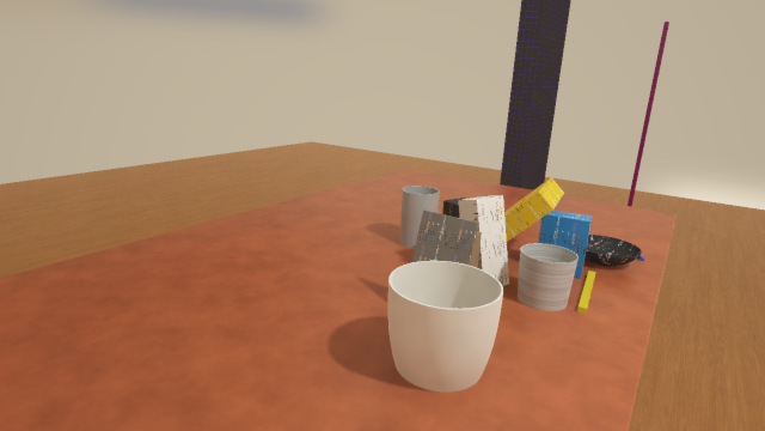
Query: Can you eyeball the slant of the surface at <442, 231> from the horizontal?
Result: About 73 deg
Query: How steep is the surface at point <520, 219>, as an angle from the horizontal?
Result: About 90 deg
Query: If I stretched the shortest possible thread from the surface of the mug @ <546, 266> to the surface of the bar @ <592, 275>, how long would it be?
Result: About 1.9 centimeters
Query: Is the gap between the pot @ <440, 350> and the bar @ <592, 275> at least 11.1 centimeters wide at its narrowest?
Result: Yep
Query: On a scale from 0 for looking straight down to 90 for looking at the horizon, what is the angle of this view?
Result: About 73 deg
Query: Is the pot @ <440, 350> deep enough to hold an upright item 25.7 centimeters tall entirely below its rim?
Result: Nope
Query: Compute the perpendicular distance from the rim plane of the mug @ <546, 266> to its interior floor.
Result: About 8.9 centimeters
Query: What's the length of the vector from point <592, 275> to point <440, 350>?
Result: About 52.1 centimeters
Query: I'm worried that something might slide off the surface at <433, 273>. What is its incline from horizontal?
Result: About 89 deg
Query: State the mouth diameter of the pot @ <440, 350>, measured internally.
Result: About 14.3 centimeters
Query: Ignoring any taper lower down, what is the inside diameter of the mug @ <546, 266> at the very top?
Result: About 9.4 centimeters
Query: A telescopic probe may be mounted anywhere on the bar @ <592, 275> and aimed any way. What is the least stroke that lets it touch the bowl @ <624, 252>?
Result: About 4.1 centimeters
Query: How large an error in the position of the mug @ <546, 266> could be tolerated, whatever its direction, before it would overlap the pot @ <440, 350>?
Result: About 17.7 centimeters
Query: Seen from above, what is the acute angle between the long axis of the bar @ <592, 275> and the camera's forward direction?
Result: About 27 deg
